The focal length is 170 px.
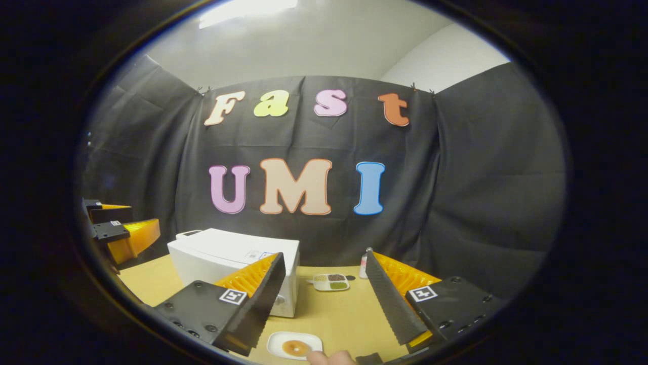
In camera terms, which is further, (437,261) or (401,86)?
(401,86)

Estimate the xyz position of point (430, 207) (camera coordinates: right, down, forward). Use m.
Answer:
(0.650, 0.152, 0.831)

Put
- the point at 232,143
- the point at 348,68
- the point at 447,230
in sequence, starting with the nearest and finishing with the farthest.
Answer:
the point at 447,230 < the point at 232,143 < the point at 348,68

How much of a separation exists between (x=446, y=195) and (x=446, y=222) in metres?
0.166

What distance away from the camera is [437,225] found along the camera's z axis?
0.751 metres

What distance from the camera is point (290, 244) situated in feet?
1.829

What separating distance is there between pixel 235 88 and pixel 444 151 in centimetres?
147.0

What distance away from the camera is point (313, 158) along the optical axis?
2.712 feet

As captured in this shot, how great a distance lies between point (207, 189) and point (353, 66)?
216.0 cm

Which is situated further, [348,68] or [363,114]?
[348,68]

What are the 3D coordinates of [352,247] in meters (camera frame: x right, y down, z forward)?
(0.154, 0.387, 0.827)

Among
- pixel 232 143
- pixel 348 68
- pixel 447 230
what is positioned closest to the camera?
pixel 447 230

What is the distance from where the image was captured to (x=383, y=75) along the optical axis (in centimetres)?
159.7

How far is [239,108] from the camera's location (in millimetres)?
831

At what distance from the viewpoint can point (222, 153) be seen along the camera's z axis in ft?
2.661

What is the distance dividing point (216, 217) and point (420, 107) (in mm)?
1491

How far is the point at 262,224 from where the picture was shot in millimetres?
807

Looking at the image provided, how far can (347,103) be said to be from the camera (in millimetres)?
837

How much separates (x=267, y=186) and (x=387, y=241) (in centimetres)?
75.5

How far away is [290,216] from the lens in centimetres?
81.6

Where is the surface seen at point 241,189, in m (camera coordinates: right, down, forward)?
(-0.454, 0.023, 0.808)

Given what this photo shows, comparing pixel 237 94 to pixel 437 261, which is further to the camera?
pixel 237 94

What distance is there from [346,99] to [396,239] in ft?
3.246
